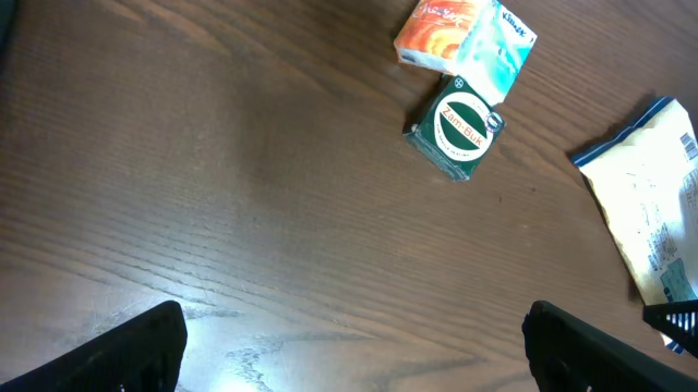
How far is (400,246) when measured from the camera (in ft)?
0.981

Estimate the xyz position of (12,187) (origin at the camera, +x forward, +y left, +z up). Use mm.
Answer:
(226, 219, 6)

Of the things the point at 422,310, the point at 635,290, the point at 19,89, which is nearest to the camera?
the point at 19,89

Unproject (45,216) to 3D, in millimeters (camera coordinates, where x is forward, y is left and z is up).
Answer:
(231, 202, -13)

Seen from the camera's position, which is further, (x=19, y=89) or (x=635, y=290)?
(x=635, y=290)

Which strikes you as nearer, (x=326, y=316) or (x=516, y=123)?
(x=326, y=316)

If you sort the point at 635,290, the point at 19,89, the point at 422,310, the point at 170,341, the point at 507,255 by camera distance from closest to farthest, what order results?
1. the point at 170,341
2. the point at 19,89
3. the point at 422,310
4. the point at 507,255
5. the point at 635,290

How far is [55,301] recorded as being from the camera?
0.764 ft

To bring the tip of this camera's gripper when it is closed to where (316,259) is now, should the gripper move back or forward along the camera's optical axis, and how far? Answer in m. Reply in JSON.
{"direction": "forward", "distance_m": 0.185}

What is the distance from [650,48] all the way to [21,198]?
0.576 meters

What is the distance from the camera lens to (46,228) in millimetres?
231

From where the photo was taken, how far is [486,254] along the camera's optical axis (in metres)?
0.322

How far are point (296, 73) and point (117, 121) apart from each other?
0.427 feet

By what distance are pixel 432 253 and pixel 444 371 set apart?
107 mm

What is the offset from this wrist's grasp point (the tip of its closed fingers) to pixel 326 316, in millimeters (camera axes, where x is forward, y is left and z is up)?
(187, 19, -62)

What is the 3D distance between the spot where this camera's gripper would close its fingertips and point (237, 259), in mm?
189

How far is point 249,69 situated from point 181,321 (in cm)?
21.5

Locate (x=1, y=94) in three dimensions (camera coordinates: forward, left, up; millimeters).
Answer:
(224, 223, 66)

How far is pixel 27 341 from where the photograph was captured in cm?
22.9

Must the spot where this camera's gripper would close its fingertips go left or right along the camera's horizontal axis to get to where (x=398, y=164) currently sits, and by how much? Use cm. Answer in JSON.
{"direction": "right", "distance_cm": 4.0}

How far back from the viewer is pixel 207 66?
25.7 centimetres

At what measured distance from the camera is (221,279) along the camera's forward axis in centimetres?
26.1

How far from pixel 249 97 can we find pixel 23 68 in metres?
0.141

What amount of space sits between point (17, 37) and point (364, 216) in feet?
0.861

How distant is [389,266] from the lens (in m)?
0.296

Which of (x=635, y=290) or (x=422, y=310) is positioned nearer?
(x=422, y=310)

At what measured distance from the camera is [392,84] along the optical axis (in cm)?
29.5
